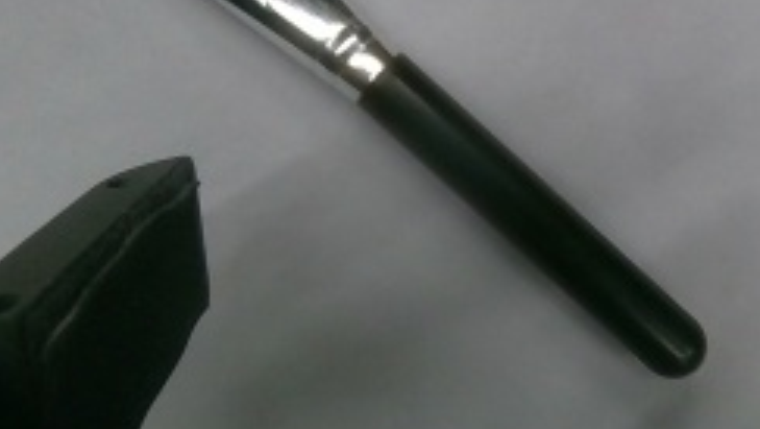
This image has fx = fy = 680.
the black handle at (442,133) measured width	1.1 centimeters
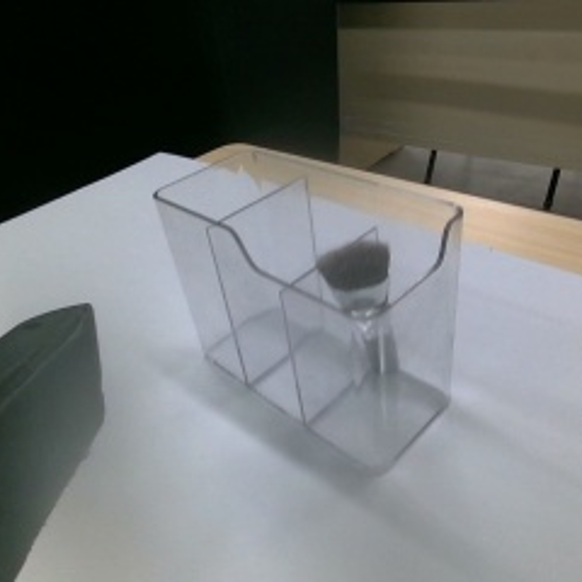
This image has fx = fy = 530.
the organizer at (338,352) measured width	13.3 centimeters
